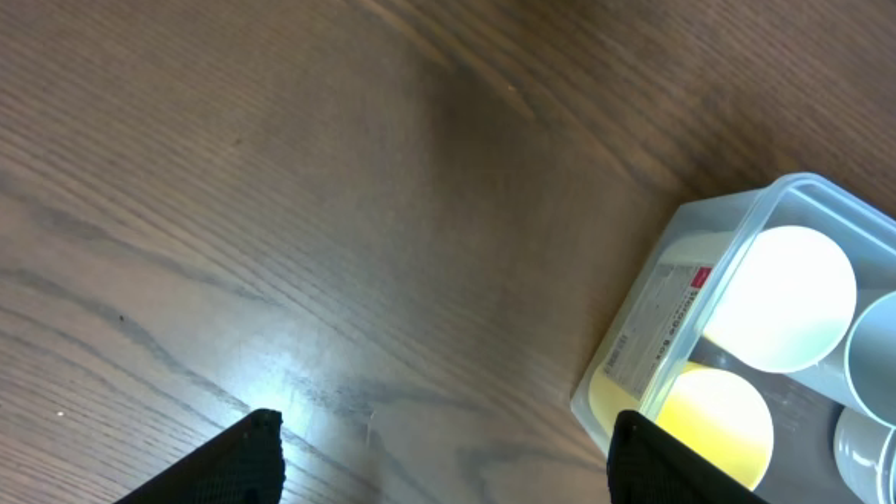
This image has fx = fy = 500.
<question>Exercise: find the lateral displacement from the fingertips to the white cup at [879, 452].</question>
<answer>Right: 27.6 centimeters.</answer>
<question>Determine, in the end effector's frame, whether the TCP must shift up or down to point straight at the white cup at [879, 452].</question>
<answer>Down.</answer>
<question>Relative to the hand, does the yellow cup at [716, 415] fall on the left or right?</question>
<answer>Right.</answer>
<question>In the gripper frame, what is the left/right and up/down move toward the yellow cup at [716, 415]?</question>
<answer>Right: 14.4 centimeters, down: 11.2 centimeters.</answer>
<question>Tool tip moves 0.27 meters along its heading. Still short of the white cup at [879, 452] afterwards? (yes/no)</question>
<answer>No.</answer>
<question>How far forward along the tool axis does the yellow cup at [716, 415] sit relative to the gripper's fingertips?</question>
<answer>About 12.4 centimeters.</answer>
